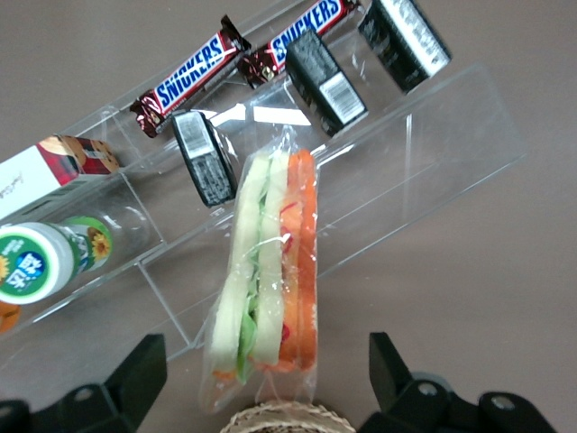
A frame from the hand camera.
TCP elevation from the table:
25.1 centimetres
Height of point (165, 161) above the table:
0.0 centimetres
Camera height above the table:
40.1 centimetres
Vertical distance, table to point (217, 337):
24.7 centimetres
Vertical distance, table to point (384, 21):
13.8 centimetres
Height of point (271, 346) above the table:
24.7 centimetres
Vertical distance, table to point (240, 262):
22.0 centimetres
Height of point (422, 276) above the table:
0.0 centimetres
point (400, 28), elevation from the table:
14.3 centimetres
